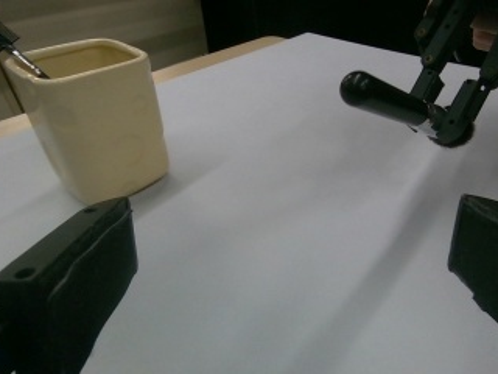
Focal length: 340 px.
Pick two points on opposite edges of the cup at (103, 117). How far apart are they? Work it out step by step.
Physical span ≈ 9.5 cm
Opposite edges: (34, 133), (157, 105)
Span in the image = √((157 - 34)² + (133 - 105)²) = 126 px
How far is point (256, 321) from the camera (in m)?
0.199
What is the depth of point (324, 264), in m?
0.232
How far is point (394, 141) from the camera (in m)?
0.359
